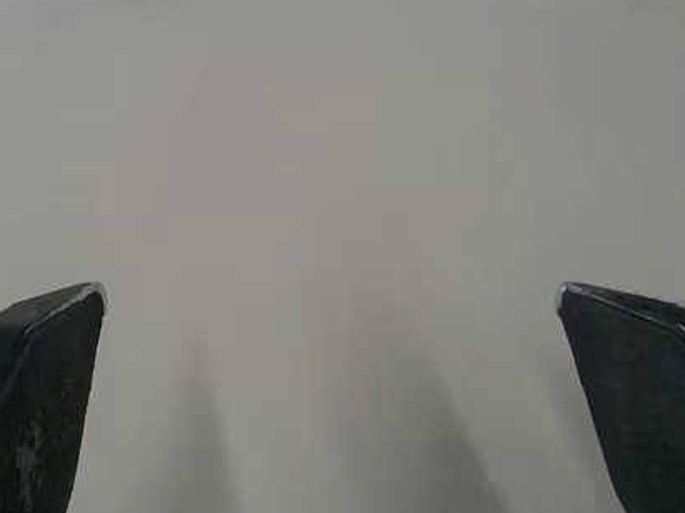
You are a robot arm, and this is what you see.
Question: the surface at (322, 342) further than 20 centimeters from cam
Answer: no

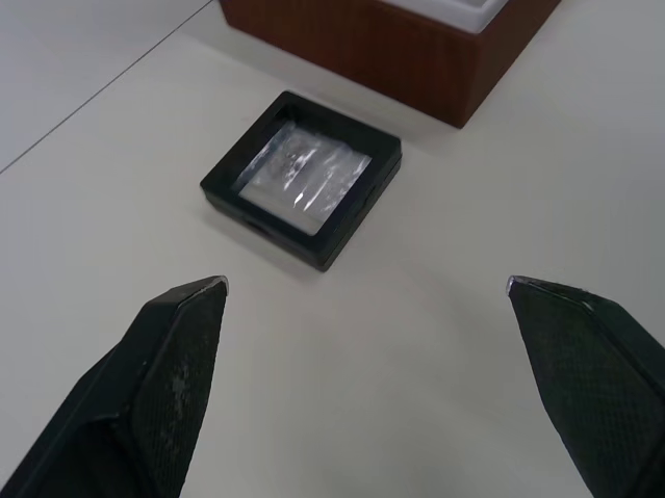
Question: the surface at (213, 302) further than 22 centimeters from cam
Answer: no

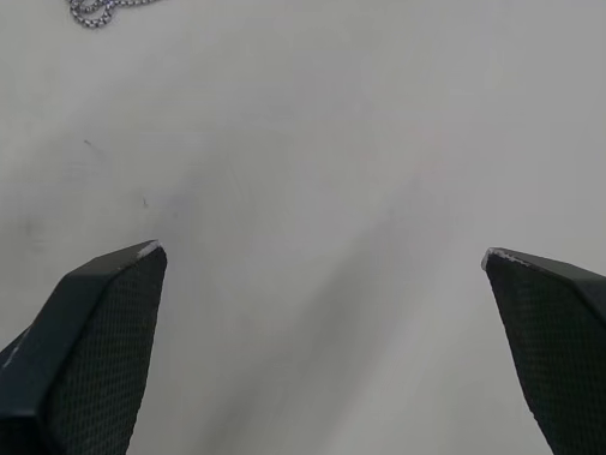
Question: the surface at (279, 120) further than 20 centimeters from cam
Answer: no

